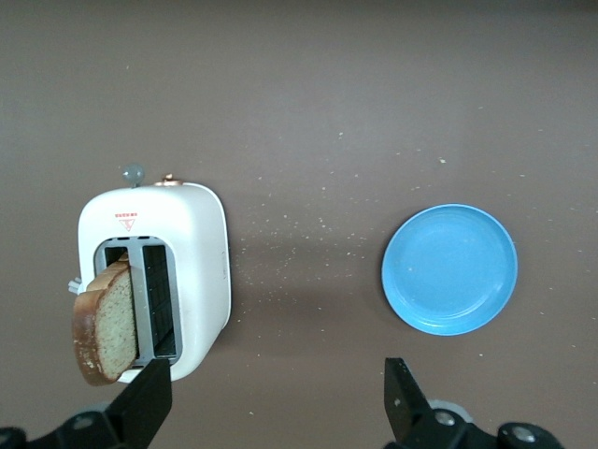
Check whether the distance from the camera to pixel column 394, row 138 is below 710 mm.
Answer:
yep
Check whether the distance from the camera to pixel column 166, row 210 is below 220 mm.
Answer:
nope
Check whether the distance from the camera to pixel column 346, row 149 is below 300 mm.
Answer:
nope
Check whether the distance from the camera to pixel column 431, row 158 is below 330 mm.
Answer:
nope
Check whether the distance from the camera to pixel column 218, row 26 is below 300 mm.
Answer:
nope
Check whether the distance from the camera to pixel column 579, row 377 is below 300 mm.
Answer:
nope
